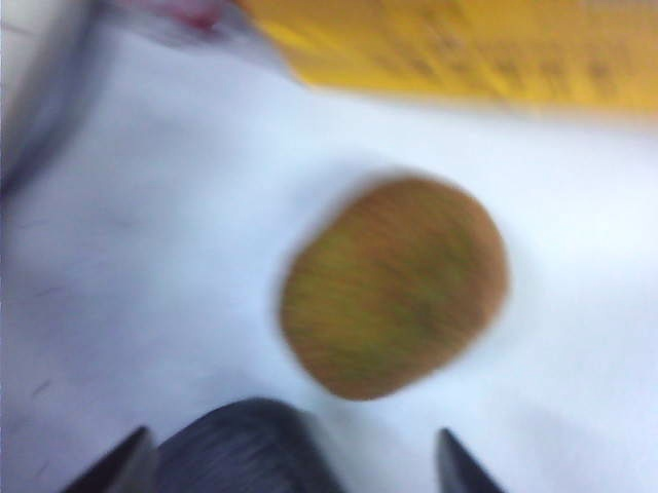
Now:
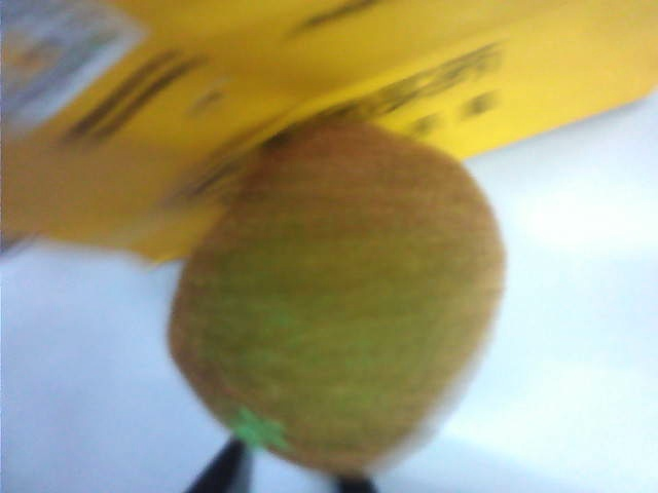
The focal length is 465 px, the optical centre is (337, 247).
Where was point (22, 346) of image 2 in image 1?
[200, 115]
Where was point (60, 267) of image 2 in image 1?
[239, 56]
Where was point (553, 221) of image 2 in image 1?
out of view
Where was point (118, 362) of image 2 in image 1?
[285, 136]
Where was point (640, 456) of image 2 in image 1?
out of view
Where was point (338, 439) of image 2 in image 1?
moved
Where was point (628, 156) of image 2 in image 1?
out of view
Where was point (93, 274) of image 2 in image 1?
[268, 65]
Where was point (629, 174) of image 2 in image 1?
out of view
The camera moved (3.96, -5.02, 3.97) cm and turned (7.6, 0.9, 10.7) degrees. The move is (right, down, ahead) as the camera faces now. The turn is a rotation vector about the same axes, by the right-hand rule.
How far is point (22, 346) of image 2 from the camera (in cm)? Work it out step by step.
Match in image 1: (200, 115)
Lens distortion: small
Corrected for the turn = (200, 115) rotated by (-7.6, -0.9, -10.7) degrees = (179, 206)
Parallax in x = 179 − 22 = 157 px
Pixels from centre = 179 − 337 = -158 px
Depth = (focal length × move right − pixels from centre × move ahead) / parallax = (465 × 3.96 − (-158) × 3.97) / 157 = (1841.4 − (-627.26)) / 157 = 2468.66 / 157 = 15.7 cm
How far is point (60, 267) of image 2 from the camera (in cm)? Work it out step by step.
Match in image 1: (239, 56)
Lens distortion: small
Corrected for the turn = (239, 56) rotated by (-7.6, -0.9, -10.7) degrees = (209, 145)
Parallax in x = 209 − 60 = 149 px
Pixels from centre = 209 − 337 = -128 px
Depth = (focal length × move right − pixels from centre × move ahead) / parallax = (465 × 3.96 − (-128) × 3.97) / 149 = (1841.4 − (-508.16)) / 149 = 2349.56 / 149 = 15.8 cm
